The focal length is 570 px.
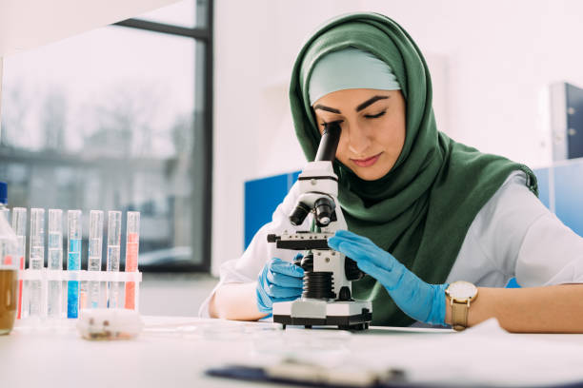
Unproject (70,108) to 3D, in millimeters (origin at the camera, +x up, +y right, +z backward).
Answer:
(586, -1516, -3951)

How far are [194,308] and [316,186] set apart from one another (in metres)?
3.18

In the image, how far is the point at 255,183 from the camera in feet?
12.3

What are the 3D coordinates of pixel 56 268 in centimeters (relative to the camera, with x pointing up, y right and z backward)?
(-15, -46, -114)

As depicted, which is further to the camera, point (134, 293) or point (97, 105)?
point (97, 105)

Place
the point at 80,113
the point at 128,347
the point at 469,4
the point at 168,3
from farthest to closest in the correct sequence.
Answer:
the point at 80,113
the point at 469,4
the point at 168,3
the point at 128,347

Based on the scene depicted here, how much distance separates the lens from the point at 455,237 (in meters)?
1.47

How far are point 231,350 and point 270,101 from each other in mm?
3269

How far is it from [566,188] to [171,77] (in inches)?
115

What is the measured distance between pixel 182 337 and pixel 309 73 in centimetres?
82

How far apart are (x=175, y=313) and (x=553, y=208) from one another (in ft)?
8.58

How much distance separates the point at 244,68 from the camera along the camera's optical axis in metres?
4.43

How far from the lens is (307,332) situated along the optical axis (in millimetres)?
934

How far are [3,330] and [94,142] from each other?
3.32 m

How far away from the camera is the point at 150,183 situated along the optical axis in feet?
13.8

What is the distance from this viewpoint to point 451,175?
61.3 inches

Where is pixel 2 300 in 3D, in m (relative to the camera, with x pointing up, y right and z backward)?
(-0.17, -0.45, -0.90)

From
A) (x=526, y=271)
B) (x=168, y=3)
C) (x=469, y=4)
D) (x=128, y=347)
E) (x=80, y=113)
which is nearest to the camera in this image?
(x=128, y=347)

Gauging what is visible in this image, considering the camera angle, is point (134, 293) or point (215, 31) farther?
point (215, 31)

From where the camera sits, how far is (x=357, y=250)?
1.06 meters

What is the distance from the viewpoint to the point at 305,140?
1664 millimetres

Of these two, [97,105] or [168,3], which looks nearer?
[168,3]

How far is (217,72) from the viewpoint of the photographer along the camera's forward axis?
4.42m
